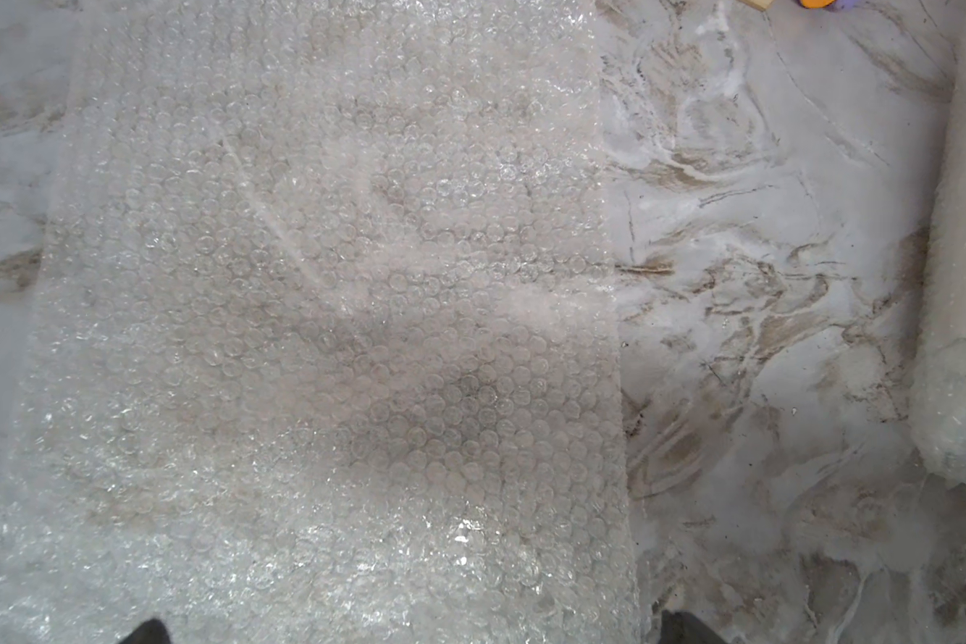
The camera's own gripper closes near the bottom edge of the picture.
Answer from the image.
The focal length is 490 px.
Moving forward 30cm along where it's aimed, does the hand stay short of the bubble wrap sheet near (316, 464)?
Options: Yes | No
No

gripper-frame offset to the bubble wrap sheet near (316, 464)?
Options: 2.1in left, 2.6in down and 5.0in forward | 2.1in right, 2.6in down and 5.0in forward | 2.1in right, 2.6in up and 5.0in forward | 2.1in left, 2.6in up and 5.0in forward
2.1in left, 2.6in down and 5.0in forward

